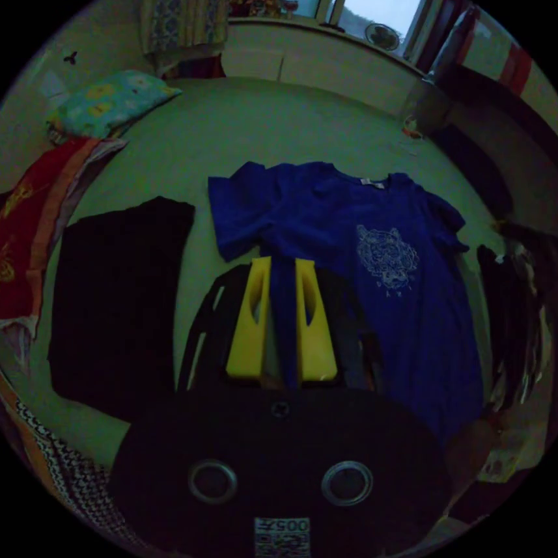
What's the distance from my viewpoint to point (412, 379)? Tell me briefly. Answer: Point (412, 379) sits 31.0 cm from the camera.
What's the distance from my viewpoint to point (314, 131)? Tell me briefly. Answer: Point (314, 131) sits 66.3 cm from the camera.
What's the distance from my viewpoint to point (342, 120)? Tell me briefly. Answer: Point (342, 120) sits 80.7 cm from the camera.
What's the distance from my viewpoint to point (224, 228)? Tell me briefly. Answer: Point (224, 228) sits 36.9 cm from the camera.
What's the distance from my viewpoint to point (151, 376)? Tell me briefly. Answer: Point (151, 376) sits 26.8 cm from the camera.
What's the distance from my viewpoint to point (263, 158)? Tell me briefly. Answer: Point (263, 158) sits 51.3 cm from the camera.
